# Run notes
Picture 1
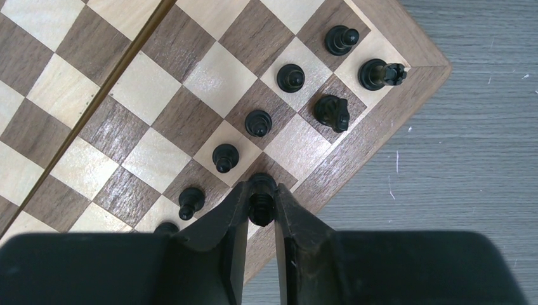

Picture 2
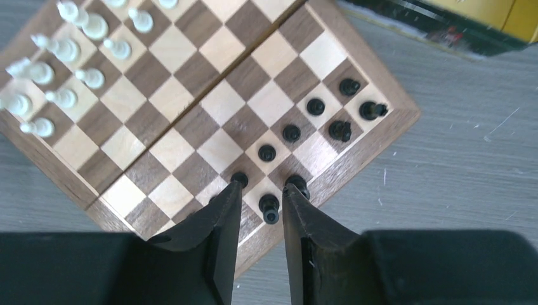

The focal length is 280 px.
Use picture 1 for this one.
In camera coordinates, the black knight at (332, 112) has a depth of 5.7 inches.
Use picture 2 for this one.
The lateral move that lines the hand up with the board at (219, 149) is 1.5 inches to the left.
